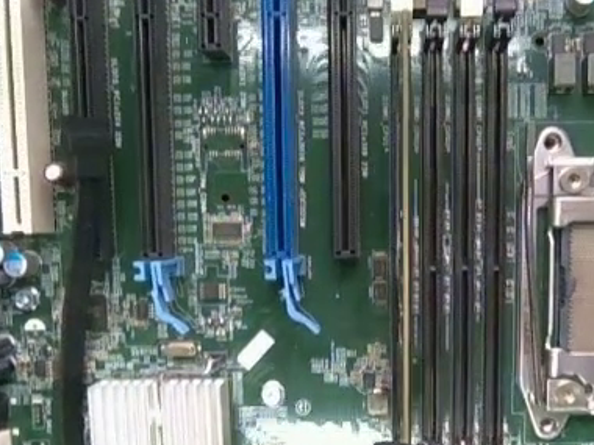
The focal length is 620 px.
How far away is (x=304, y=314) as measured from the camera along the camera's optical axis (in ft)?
0.630

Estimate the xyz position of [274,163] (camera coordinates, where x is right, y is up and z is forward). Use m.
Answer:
(-0.007, 0.018, 0.198)

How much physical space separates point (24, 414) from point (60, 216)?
0.070 m

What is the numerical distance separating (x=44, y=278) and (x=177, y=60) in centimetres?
8.6

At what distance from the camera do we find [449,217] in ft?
0.646

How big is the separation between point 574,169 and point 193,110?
4.88 inches

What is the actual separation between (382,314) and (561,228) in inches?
2.55

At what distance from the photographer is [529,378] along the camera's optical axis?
19.3cm

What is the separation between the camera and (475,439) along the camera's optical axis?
194mm

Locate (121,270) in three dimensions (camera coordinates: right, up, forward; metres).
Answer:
(-0.058, -0.017, 0.213)

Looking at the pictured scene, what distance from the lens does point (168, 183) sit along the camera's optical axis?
0.686ft

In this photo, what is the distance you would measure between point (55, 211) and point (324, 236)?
0.090 m

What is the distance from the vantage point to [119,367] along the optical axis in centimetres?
21.4

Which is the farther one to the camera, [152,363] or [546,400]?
[152,363]

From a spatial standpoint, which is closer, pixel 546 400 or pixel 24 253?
pixel 546 400

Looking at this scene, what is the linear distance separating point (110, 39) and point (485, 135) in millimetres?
125

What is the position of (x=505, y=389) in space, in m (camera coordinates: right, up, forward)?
(0.069, -0.056, 0.195)

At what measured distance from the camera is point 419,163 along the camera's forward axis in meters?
0.198

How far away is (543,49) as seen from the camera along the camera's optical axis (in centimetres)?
19.4

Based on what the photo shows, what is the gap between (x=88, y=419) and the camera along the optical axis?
21.5 centimetres
